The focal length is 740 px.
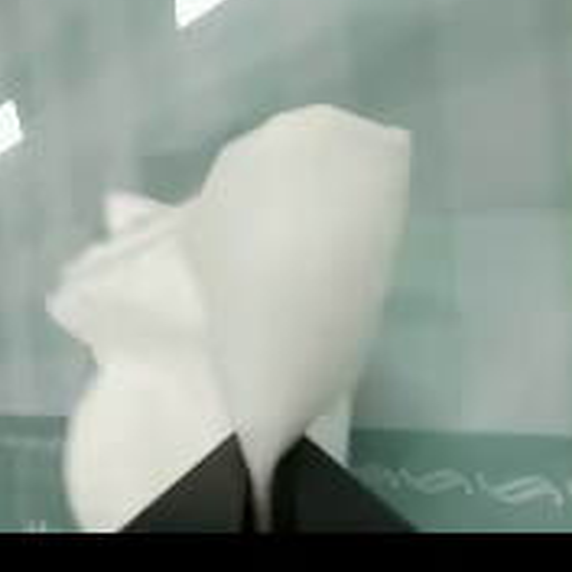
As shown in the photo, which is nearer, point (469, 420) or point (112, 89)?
point (469, 420)

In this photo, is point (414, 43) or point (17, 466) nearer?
point (414, 43)

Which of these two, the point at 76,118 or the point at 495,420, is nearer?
the point at 495,420

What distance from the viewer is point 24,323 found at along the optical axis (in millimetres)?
528

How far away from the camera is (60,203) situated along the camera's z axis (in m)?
0.48

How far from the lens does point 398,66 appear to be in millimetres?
271

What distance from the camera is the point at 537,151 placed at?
0.777ft

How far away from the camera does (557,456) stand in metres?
0.24

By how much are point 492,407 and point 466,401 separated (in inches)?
0.39

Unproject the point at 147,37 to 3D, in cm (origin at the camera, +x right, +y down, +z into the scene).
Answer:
(-7.3, -13.1, 39.3)

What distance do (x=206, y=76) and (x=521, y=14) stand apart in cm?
16.5

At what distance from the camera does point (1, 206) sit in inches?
21.66

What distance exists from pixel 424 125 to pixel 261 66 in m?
0.09

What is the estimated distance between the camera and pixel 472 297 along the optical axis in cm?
26.1

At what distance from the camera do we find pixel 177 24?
1.224ft

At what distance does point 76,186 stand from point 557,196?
318 mm

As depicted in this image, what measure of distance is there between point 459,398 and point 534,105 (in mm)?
103

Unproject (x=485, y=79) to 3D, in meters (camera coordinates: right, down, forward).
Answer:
(0.065, -0.067, 0.246)

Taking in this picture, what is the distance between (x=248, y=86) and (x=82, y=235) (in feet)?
0.58

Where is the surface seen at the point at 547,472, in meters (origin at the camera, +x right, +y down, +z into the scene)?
(0.086, 0.062, 0.248)

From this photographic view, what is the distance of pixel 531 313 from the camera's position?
246 millimetres
